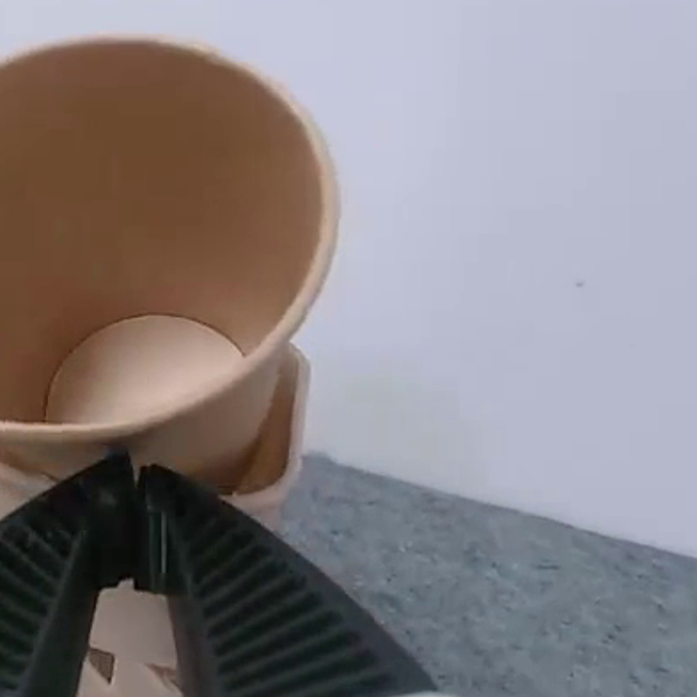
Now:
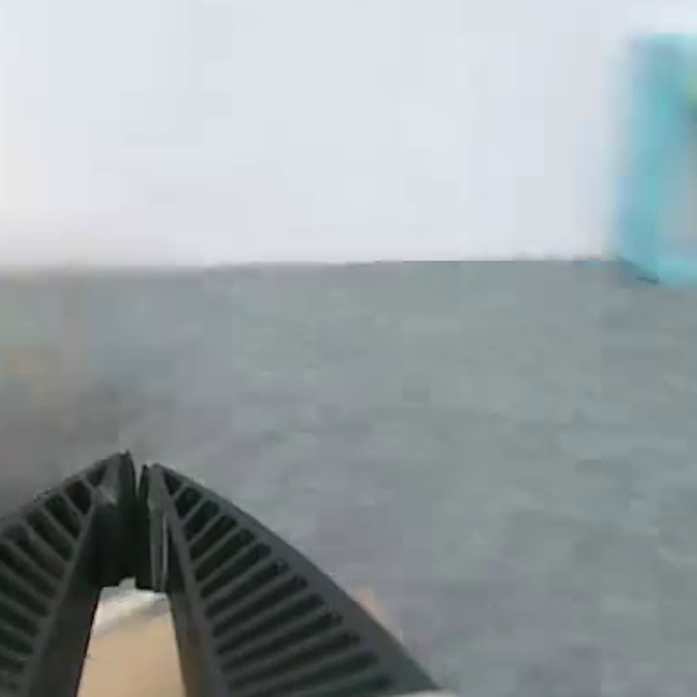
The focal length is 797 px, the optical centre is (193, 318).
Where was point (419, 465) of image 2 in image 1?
out of view
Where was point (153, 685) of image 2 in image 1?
out of view
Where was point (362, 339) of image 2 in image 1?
[638, 659]
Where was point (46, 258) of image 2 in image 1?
[309, 437]
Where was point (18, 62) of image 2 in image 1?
[351, 265]
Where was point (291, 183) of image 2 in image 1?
[580, 447]
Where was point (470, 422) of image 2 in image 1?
out of view
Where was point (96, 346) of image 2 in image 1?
[357, 566]
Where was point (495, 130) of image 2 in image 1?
out of view
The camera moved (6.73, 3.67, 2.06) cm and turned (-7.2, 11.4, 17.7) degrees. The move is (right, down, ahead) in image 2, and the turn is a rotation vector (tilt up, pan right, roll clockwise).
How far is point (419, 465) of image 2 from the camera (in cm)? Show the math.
Match in image 1: out of view, so can't triangulate
Depth by eye ~ 29.2 cm
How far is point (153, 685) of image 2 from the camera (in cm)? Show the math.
Match in image 1: out of view, so can't triangulate
Depth by eye ~ 22.0 cm
